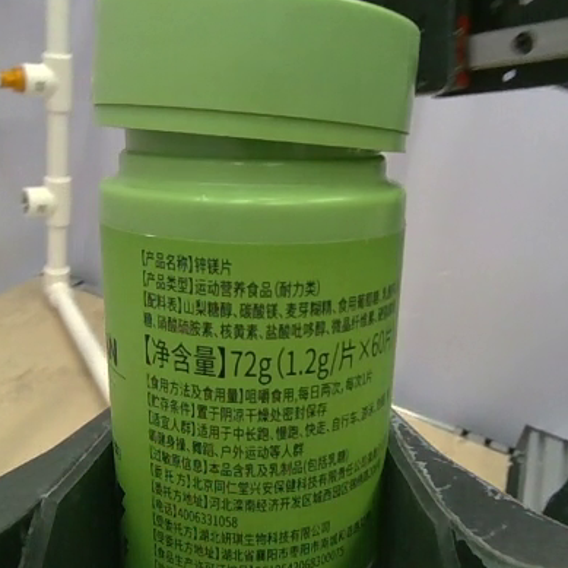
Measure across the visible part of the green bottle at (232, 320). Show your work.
Real size ~ 4.4 cm
Opposite edges: (107, 313), (395, 331)
Size in pixels = sqrt((395 - 107)**2 + (331 - 313)**2) = 289 px
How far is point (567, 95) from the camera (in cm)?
64.9
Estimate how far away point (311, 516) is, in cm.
9.5
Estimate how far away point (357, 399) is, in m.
0.095
